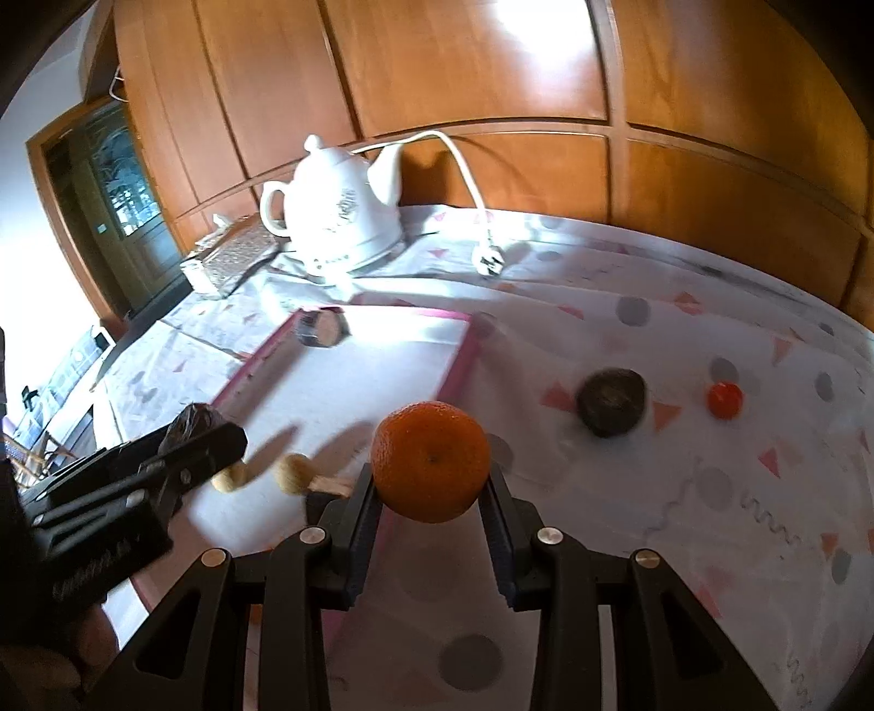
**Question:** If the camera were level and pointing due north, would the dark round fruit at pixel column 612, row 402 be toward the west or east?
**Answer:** east

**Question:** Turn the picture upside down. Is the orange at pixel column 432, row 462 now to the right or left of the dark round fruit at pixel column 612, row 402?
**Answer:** right

